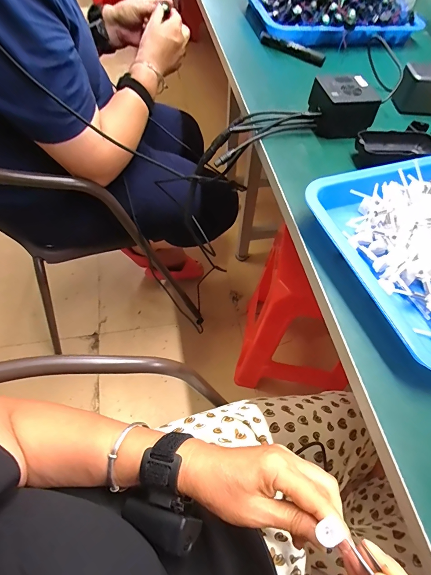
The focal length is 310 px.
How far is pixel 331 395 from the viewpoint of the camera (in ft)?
1.704

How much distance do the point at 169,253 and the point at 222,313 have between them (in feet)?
0.951

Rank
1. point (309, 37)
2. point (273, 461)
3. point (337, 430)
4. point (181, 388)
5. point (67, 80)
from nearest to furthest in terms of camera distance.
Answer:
1. point (273, 461)
2. point (337, 430)
3. point (67, 80)
4. point (309, 37)
5. point (181, 388)

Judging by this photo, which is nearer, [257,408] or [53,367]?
[53,367]

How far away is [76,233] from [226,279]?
1.898 ft

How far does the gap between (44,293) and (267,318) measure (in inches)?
24.88

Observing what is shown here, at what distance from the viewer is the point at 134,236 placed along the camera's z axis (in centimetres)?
82.4

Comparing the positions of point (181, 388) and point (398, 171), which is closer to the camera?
point (398, 171)

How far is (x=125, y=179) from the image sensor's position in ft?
2.308

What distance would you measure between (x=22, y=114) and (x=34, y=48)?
0.102 meters

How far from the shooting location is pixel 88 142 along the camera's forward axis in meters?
0.601

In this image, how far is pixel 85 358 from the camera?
384mm

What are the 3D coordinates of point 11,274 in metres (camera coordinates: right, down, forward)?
(-0.814, -0.030, 1.333)

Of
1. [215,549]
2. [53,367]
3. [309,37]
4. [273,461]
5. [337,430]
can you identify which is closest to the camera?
[273,461]

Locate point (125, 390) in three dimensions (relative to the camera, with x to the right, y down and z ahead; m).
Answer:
(-0.295, 0.351, 0.997)

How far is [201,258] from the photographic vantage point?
133.8cm

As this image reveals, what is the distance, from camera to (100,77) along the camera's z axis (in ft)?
2.353

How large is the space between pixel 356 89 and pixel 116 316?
99.8cm

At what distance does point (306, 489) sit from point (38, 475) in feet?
0.792

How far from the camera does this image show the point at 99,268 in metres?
1.303

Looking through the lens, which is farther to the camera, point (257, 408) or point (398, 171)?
point (257, 408)

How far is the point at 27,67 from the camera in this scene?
506 millimetres

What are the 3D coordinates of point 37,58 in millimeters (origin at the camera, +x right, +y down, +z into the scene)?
(-241, -301, 509)
